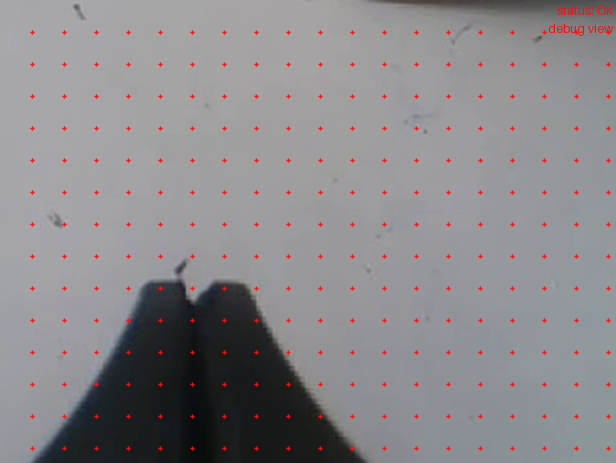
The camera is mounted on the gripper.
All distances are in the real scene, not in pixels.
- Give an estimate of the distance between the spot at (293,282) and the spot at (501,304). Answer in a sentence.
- Taking depth into account, the spot at (293,282) and the spot at (501,304) are 5.5cm apart.
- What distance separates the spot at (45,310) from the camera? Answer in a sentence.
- The spot at (45,310) has a depth from the camera of 24.1cm.
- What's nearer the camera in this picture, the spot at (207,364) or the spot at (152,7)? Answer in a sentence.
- Checking the spot at (207,364) against the spot at (152,7), the one with less depth is the spot at (207,364).
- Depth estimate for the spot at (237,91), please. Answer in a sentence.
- The camera depth at the spot at (237,91) is 29.3cm.
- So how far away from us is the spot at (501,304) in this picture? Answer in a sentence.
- Looking through the camera, the spot at (501,304) is about 27.3cm away.
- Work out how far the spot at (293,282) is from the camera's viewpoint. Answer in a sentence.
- Judging by eye, the spot at (293,282) is 26.2cm from the camera.
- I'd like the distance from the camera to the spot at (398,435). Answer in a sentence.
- The camera depth at the spot at (398,435) is 24.6cm.
